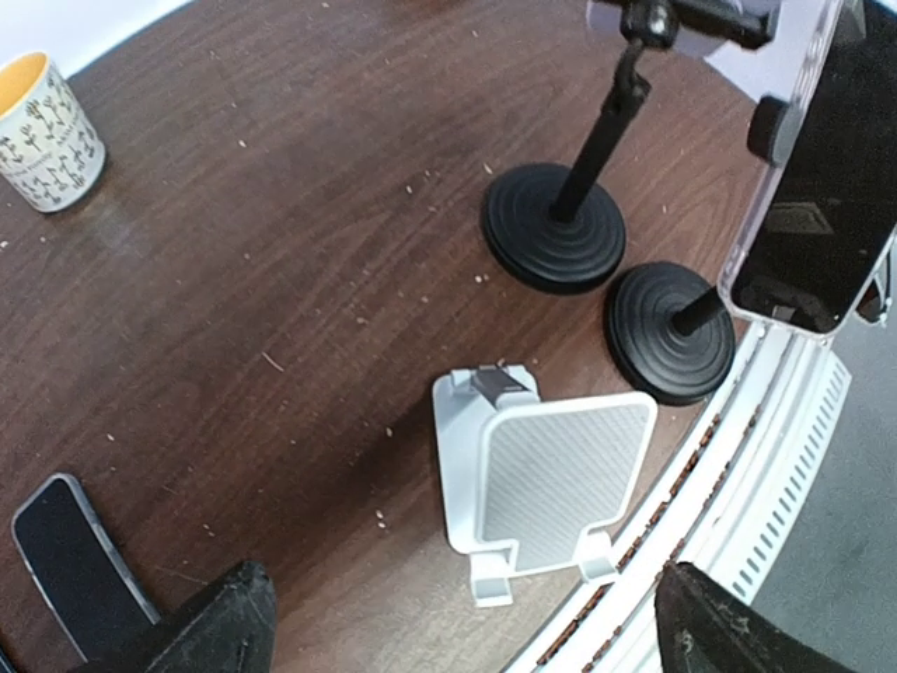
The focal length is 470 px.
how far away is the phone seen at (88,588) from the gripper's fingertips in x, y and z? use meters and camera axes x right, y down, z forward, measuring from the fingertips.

(-0.242, 0.101, 0.121)

